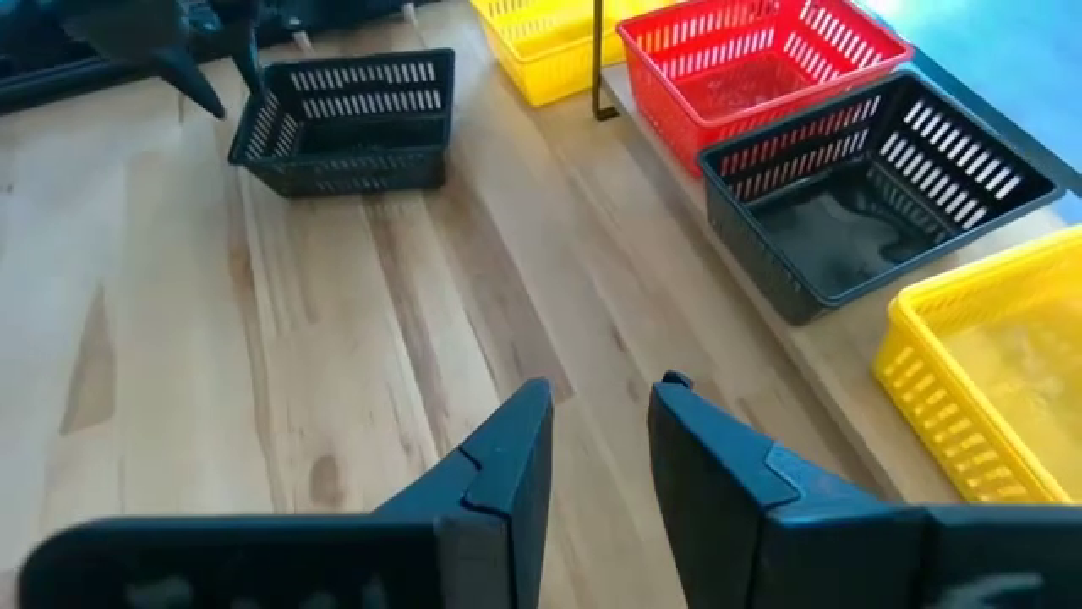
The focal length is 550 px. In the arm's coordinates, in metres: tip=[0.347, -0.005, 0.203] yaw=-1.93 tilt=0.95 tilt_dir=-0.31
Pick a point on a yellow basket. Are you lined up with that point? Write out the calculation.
Yellow basket: at (1020, 388)
Where the gripper would land if lowered straight down: (597, 567)
Gap right in the image ≈ 0.220 m
Gap up in the image ≈ 0.077 m
Image right, in the arm's axes = (cos(yaw), sin(yaw)) = (cos(-1.93), sin(-1.93)) = (-0.352, -0.936)
Image up, in the arm's axes = (-sin(yaw), cos(yaw)) = (0.936, -0.352)
Move = gap right × image right + gap up × image up = 0.220 × (-0.352, -0.936) + 0.077 × (0.936, -0.352) = (-0.005, -0.233) m
Goal = tip + move = (0.347, -0.005) + (-0.005, -0.233) = (0.342, -0.238) m
Distance to move = √((-0.005)² + (-0.233)²) = 0.233 m
Lined up (within 0.02 m)? 0.233 ≥ 0.02, so no
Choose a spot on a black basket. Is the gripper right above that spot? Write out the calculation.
Black basket: at (344, 134)
Where the gripper would land if lowered straight down: (597, 567)
Gap right in the image ≈ -0.201 m
Gap up in the image ≈ 0.334 m
Image right, in the arm's axes = (cos(yaw), sin(yaw)) = (cos(-1.93), sin(-1.93)) = (-0.352, -0.936)
Image up, in the arm's axes = (-sin(yaw), cos(yaw)) = (0.936, -0.352)
Move = gap right × image right + gap up × image up = -0.201 × (-0.352, -0.936) + 0.334 × (0.936, -0.352) = (0.383, 0.071) m
Goal = tip + move = (0.347, -0.005) + (0.383, 0.071) = (0.730, 0.066) m
Distance to move = √(0.383² + 0.071²) = 0.390 m
Lined up (within 0.02 m)? 0.390 ≥ 0.02, so no
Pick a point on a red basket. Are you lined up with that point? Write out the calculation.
Red basket: at (734, 60)
Where the gripper would land if lowered straight down: (597, 567)
Gap right in the image ≈ 0.122 m
Gap up in the image ≈ 0.358 m
Image right, in the arm's axes = (cos(yaw), sin(yaw)) = (cos(-1.93), sin(-1.93)) = (-0.352, -0.936)
Image up, in the arm's axes = (-sin(yaw), cos(yaw)) = (0.936, -0.352)
Move = gap right × image right + gap up × image up = 0.122 × (-0.352, -0.936) + 0.358 × (0.936, -0.352) = (0.292, -0.240) m
Goal = tip + move = (0.347, -0.005) + (0.292, -0.240) = (0.639, -0.245) m
Distance to move = √(0.292² + (-0.240)²) = 0.378 m
Lined up (within 0.02 m)? 0.378 ≥ 0.02, so no
